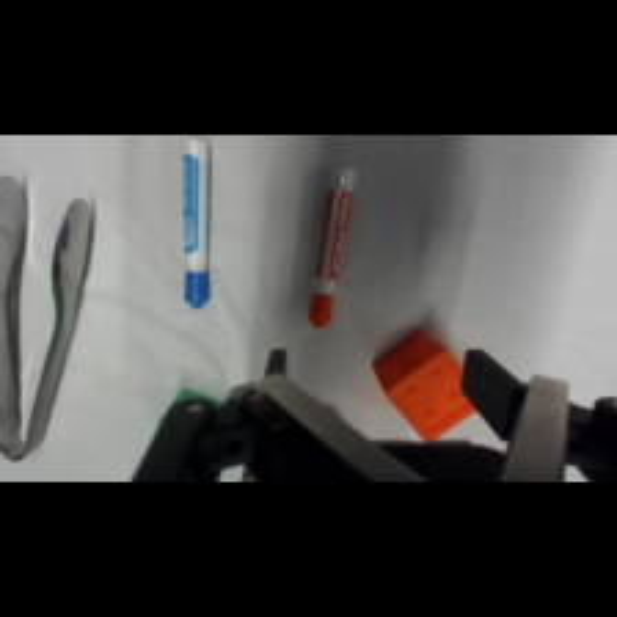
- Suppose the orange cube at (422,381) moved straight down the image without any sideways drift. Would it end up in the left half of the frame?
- no
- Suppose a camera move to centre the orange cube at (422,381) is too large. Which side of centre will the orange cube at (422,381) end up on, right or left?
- left
